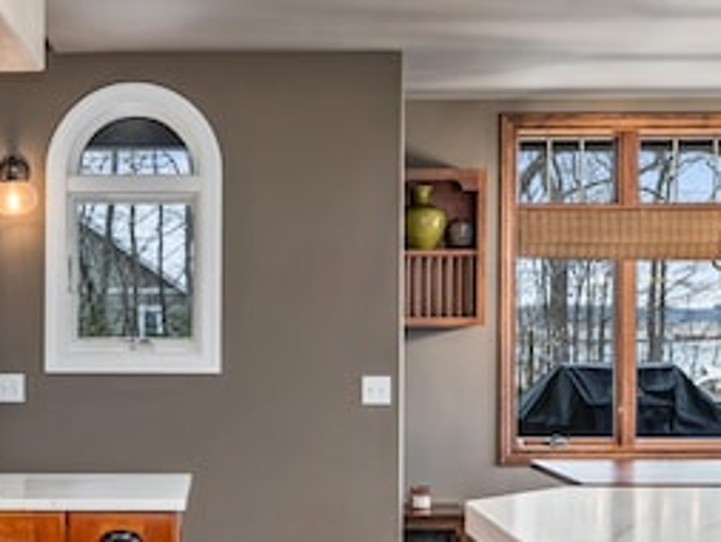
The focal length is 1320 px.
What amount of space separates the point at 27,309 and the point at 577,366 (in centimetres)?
296

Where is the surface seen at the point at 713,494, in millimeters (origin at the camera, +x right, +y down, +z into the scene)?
(860, 554, 3353)

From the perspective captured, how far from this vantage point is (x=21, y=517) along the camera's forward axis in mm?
3444

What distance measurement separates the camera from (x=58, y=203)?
5.26m

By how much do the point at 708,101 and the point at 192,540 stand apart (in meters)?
3.45

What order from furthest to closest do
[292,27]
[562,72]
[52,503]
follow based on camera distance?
[562,72] → [292,27] → [52,503]

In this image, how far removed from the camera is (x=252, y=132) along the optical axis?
5377mm

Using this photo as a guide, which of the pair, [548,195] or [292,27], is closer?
[292,27]

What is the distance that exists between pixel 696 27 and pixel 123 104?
2.23 metres

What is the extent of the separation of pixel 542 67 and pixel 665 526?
348cm

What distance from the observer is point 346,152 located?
5.41 m

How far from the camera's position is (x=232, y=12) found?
4739mm

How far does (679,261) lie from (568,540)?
4533mm

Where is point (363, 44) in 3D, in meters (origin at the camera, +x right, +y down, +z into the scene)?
(0.00, -0.89, 5.29)

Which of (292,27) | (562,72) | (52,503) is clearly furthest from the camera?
(562,72)

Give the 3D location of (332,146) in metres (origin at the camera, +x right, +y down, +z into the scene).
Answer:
(-0.12, -0.50, 5.41)

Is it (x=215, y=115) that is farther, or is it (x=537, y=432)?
(x=537, y=432)

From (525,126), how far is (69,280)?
2.60 metres

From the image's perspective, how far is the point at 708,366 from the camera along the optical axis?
7004 millimetres

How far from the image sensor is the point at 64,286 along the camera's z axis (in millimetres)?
5288

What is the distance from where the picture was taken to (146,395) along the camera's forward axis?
17.4ft

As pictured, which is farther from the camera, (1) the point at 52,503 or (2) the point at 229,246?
(2) the point at 229,246

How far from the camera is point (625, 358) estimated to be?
690 cm
